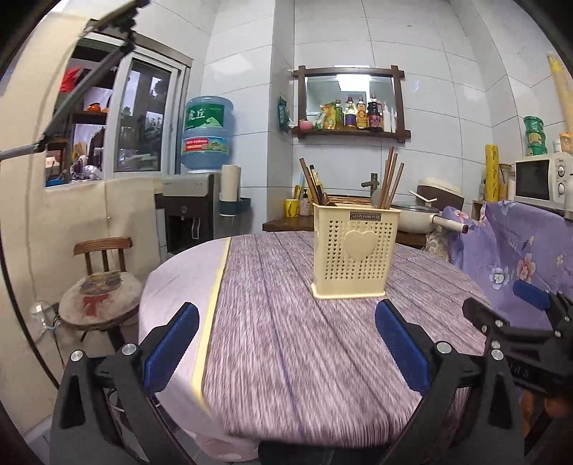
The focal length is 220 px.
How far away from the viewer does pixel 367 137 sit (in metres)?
1.242

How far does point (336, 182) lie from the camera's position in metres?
1.376

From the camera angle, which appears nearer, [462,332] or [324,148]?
[462,332]

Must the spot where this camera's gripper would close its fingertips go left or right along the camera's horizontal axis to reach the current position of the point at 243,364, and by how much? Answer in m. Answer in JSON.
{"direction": "left", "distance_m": 0.047}

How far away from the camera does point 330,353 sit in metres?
0.229

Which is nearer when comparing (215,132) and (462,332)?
(462,332)

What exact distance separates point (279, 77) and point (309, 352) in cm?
140.1

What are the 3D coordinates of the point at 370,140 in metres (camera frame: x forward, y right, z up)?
(1.241, 0.536, 0.642)

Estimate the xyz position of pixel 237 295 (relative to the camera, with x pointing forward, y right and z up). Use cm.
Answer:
(36.4, -8.5, -9.6)

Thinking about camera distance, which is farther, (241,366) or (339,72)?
(339,72)

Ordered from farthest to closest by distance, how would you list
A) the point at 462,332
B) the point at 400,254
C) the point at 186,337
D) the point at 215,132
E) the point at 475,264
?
the point at 215,132 > the point at 475,264 > the point at 400,254 > the point at 462,332 > the point at 186,337

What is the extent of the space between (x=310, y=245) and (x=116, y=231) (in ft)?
2.767

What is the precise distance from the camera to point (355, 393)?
6.54 inches

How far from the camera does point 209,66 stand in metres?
1.052

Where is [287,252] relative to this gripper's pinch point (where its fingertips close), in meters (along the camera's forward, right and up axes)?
(0.471, 0.001, 0.000)

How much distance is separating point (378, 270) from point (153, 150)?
3.975ft

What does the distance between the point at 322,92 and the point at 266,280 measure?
141.8 centimetres

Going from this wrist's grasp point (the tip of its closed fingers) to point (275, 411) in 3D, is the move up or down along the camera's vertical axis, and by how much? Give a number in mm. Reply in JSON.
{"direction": "down", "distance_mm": 116}

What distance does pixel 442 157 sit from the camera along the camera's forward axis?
43.21 inches

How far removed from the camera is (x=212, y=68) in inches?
41.30

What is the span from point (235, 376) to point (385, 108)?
4.832ft

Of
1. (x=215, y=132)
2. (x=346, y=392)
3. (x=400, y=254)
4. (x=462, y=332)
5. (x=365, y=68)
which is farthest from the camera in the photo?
(x=365, y=68)

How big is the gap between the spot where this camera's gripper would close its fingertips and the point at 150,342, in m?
0.082

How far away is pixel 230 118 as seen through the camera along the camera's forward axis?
1.005m

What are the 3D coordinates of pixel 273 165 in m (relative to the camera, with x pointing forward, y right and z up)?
(1.158, -0.076, 0.410)

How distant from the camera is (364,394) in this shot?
6.43 inches

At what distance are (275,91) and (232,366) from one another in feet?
4.300
